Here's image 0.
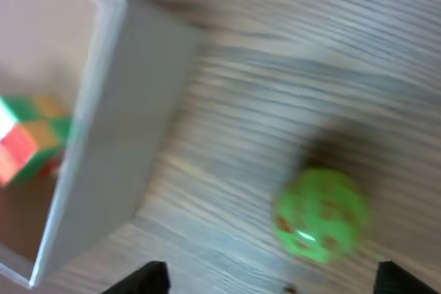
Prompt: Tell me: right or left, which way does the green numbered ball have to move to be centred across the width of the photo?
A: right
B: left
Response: B

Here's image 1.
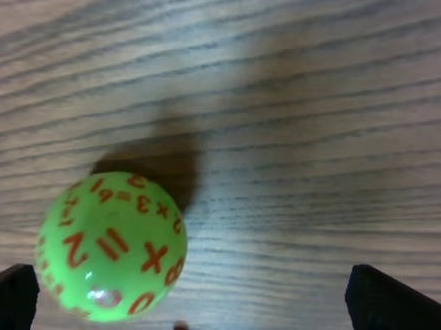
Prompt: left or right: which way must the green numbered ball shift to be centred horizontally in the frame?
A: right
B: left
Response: A

